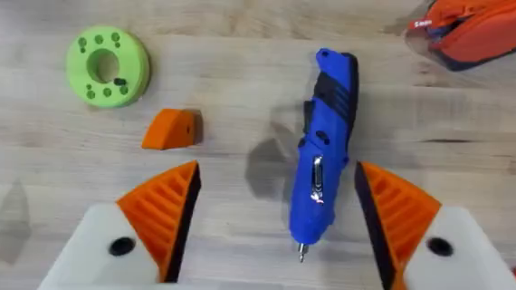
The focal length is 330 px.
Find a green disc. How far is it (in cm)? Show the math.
Pixel: (104, 42)
Edges: (66, 67), (148, 67)
Size in pixels = 148 − 66 = 82 px
Real size ≈ 9.0 cm
Distance from the camera = focal length × real size ÷ size in pixels = 330 × 9.0 ÷ 82 = 36.2 cm
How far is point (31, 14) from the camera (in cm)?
38.2
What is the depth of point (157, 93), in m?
0.382
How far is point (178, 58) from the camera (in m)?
0.377
